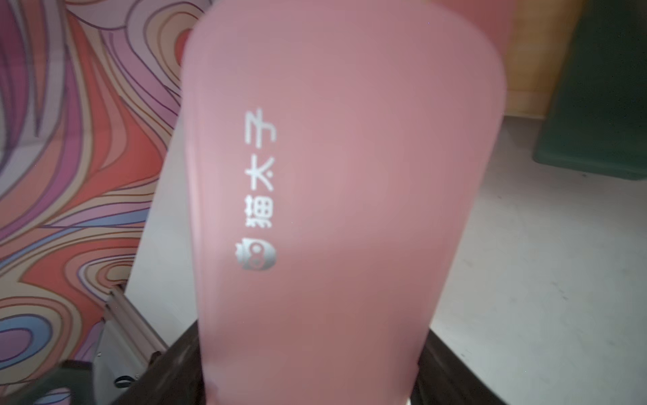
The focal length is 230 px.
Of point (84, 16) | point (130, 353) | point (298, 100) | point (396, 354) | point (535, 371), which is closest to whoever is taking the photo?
point (298, 100)

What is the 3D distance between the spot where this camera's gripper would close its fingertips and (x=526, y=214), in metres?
0.233

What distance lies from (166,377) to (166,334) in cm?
44.9

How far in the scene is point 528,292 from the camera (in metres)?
0.202

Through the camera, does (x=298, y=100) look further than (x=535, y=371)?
No

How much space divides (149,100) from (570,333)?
2.310 feet

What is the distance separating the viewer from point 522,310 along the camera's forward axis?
20.2cm

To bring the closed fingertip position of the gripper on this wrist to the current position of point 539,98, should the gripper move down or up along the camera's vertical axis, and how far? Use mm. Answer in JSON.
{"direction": "up", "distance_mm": 136}

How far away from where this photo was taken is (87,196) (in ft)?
1.445

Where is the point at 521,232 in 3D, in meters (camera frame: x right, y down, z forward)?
(0.195, 0.026, 0.210)

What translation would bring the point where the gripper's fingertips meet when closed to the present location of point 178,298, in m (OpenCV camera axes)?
(-0.247, 0.114, 0.321)

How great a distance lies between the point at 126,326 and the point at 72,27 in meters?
0.517

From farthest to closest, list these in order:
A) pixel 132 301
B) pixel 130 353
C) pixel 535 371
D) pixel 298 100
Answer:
1. pixel 132 301
2. pixel 130 353
3. pixel 535 371
4. pixel 298 100

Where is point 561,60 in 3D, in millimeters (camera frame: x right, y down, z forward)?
(216, -114, 196)

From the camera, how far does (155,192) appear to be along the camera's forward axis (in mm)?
493

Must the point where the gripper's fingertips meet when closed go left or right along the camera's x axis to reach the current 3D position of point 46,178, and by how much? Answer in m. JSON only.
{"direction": "left", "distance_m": 0.460}

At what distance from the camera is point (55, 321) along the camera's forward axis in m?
0.449

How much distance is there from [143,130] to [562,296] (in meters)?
0.686

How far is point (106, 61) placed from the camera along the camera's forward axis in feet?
1.363

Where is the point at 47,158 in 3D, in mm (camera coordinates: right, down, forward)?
(-452, -70, 385)

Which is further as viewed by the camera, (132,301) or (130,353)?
(132,301)

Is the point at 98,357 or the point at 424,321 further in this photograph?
the point at 98,357

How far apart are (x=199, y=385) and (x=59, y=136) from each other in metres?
0.528

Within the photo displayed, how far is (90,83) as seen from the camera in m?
0.405

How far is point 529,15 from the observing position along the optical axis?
0.211 m

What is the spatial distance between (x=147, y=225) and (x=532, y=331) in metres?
0.625

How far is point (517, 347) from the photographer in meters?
0.201
